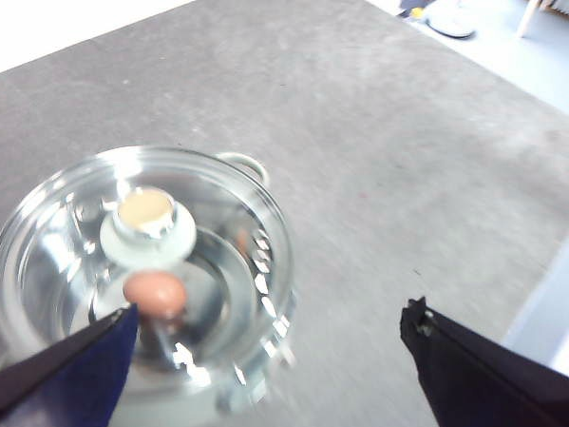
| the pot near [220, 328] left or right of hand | Left |
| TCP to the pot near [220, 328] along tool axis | 0.27 m |
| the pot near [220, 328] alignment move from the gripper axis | 0.05 m to the left, 0.18 m down |
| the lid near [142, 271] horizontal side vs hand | Left |
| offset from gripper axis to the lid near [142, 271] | 0.10 m to the left, 0.07 m down |
